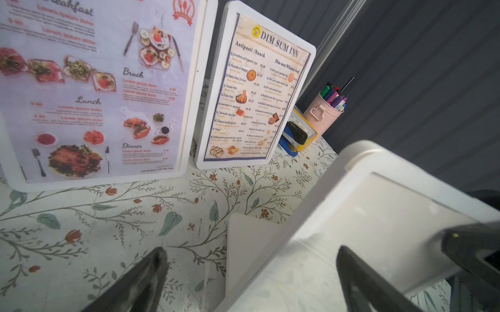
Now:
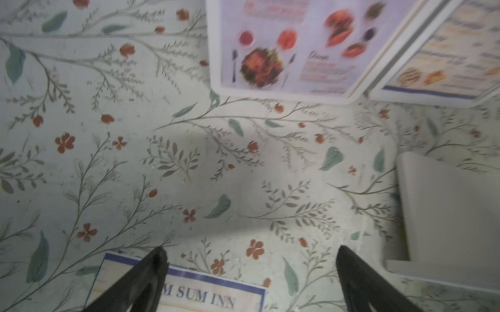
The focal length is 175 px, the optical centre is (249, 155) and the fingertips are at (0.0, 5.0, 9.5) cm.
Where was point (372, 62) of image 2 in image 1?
[180, 145]
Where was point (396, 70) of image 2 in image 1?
[204, 148]
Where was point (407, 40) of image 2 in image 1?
[193, 132]
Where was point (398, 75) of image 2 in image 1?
[209, 151]
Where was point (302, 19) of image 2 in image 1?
[102, 123]
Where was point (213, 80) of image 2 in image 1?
[12, 180]
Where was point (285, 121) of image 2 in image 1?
[118, 201]
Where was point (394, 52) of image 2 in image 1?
[189, 138]
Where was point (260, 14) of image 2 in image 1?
[55, 122]
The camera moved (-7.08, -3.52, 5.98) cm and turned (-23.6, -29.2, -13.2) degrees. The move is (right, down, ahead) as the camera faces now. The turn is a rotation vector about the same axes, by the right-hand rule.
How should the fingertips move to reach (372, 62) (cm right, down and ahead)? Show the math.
In image 1: (180, 145)
Lens distortion: small
Without the rotation = (180, 145) rotated by (23.6, 29.2, 13.2) degrees = (284, 62)
Shift in x = 284 - 372 = -88 px
Pixels from centre = 284 - 249 = 35 px
Depth = (focal length * move right - pixels from centre * move ahead) / shift = (175 * (-7.08) - 35 * 5.98) / (-88) = (-1239 - 209.3) / (-88) = -1448.3 / (-88) = 16.5 cm
Right of the camera ~ 11.6 cm
Down from the camera ~ -8.3 cm
From the fingertips = (right, down, depth) - fingertips = (11.6, -8.3, 16.5) - (0.0, 5.0, 9.5) = (11.6, -13.3, 7.0) cm
Between the fingers? no
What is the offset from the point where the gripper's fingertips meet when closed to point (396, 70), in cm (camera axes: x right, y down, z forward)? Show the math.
In image 1: (204, 148)
Lens distortion: small
Without the rotation = (204, 148) rotated by (23.6, 29.2, 13.2) degrees = (309, 68)
Shift in x = 309 - 396 = -87 px
Pixels from centre = 309 - 249 = 60 px
Depth = (focal length * move right - pixels from centre * move ahead) / shift = (175 * (-7.08) - 60 * 5.98) / (-87) = (-1239 - 358.8) / (-87) = -1597.8 / (-87) = 18.4 cm
Right of the camera ~ 15.4 cm
Down from the camera ~ -8.4 cm
From the fingertips = (right, down, depth) - fingertips = (15.4, -8.4, 18.4) - (0.0, 5.0, 9.5) = (15.4, -13.4, 8.9) cm
Between the fingers? no
